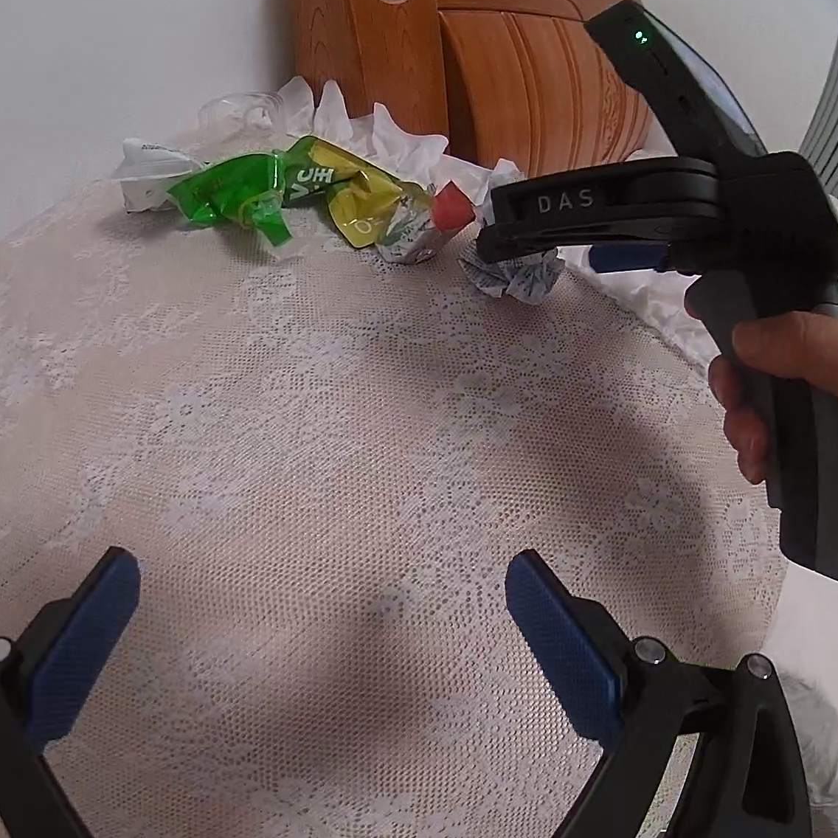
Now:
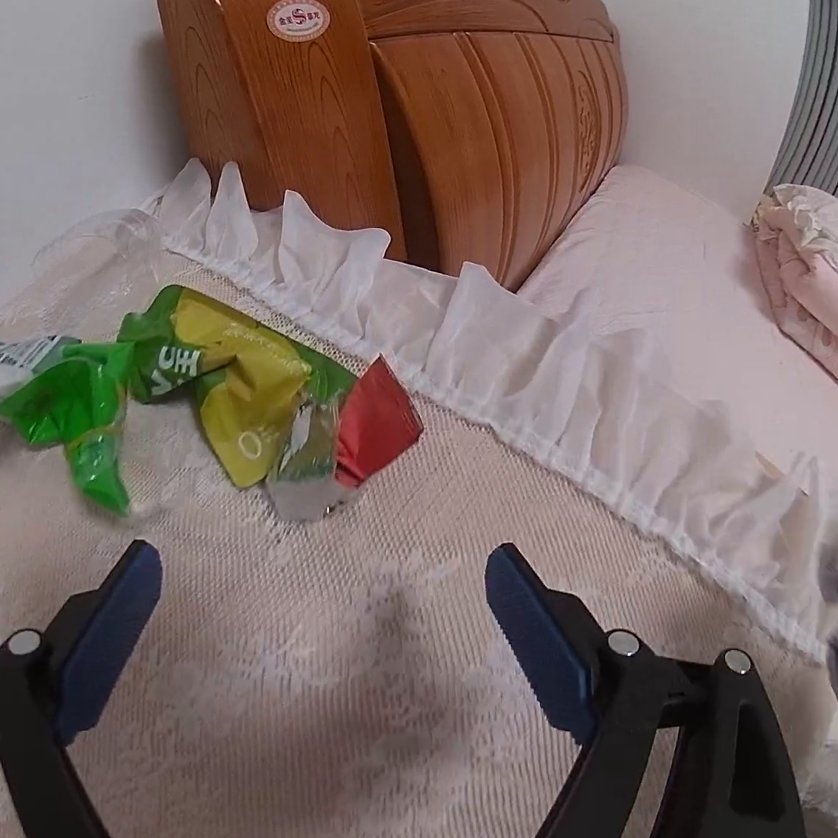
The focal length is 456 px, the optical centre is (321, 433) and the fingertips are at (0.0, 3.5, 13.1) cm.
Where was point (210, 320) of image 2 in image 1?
[336, 158]
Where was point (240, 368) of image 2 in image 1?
[360, 180]
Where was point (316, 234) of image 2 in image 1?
[396, 133]
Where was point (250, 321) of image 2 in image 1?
[362, 162]
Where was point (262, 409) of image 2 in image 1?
[372, 208]
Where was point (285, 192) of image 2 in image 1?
[373, 104]
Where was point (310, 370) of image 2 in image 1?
[403, 191]
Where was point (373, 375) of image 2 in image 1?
[447, 190]
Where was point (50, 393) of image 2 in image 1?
[217, 185]
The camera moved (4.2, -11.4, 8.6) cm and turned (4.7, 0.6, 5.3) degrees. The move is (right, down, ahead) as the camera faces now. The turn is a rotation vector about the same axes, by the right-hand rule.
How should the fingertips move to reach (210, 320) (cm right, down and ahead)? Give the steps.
Same point in image 1: (336, 158)
Lens distortion: too large to triangulate
Depth ≈ 19.6 cm
Right of the camera ≈ -5.0 cm
Down from the camera ≈ -5.1 cm
From the fingertips = (right, down, depth) - fingertips = (-5.0, -5.1, 19.6) - (0.0, 3.5, 13.1) = (-5.0, -8.6, 6.5) cm
If I closed now, would that point be between the fingertips? no
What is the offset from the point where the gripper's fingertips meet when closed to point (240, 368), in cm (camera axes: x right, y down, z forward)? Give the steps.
Same point in image 1: (360, 180)
Lens distortion: too large to triangulate
Depth ≈ 18.5 cm
Right of the camera = (x - centre x) × depth / focal length = (240 - 321) × 18.5 / 456 = -3.3 cm
Down from the camera = (y - centre y) × depth / focal length = (368 - 433) × 18.5 / 456 = -2.6 cm
From the fingertips = (right, down, depth) - fingertips = (-3.3, -2.6, 18.5) - (0.0, 3.5, 13.1) = (-3.3, -6.1, 5.4) cm
If I closed now, would that point be between the fingertips? no
